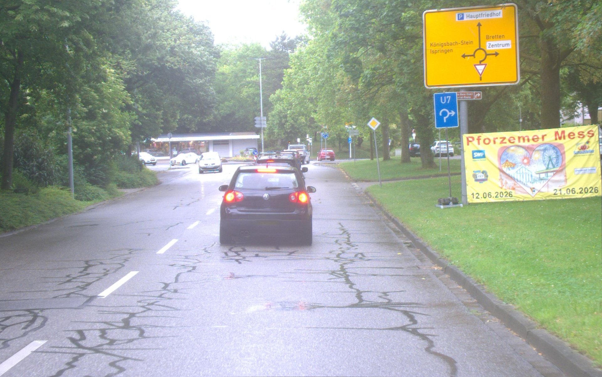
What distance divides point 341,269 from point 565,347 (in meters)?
7.43

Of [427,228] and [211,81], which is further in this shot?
[211,81]

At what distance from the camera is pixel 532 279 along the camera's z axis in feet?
41.3

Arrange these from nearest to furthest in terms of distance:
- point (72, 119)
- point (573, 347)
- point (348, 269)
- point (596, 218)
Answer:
point (573, 347) → point (348, 269) → point (596, 218) → point (72, 119)

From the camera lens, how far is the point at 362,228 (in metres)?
24.4

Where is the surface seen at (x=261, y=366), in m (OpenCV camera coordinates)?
(-0.30, 1.36, 8.28)

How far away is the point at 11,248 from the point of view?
2079 centimetres

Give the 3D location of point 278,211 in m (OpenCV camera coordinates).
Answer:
(-0.41, 0.41, 19.38)

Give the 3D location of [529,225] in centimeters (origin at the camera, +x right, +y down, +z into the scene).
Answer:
(437, 70, 2061)

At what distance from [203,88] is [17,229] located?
37549 millimetres

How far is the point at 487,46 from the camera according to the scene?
27.5 m

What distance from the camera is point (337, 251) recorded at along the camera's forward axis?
61.5 ft

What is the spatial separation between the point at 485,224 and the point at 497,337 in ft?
38.2

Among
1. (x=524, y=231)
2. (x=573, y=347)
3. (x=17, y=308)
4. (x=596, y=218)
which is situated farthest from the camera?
(x=596, y=218)

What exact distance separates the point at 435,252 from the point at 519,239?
1.45m

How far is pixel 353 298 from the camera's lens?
12.6m

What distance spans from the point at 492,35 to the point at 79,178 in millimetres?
17224

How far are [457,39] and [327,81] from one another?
4368cm

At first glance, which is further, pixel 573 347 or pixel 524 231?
pixel 524 231

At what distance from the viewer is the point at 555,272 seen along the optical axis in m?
12.9

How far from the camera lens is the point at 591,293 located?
1097cm

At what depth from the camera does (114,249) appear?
762 inches

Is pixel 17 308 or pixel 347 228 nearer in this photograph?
pixel 17 308
